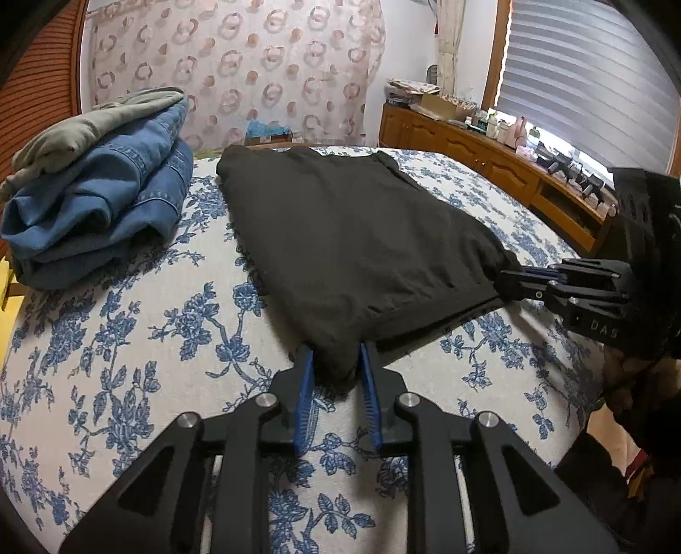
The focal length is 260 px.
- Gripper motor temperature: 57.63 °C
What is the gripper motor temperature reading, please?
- It is 57.63 °C.
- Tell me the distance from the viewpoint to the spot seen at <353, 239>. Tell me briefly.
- I'd say 18cm.
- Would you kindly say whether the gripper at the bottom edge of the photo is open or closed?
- It is open, with a gap between its two fingers.
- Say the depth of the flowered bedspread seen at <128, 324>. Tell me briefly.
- It's 12cm away.
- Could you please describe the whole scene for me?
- A dark garment is spread on a surface covered with a white cloth with blue flowers, beside a folded pile of denim and a beige item. One black gripper reaches in from the bottom edge, and another one marked DAS is at the right. Behind them are a patterned curtain, a window with a blind and a wooden cabinet with various items on top.
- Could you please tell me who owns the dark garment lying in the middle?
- I'm sorry, but I can't tell who owns it from a photo.
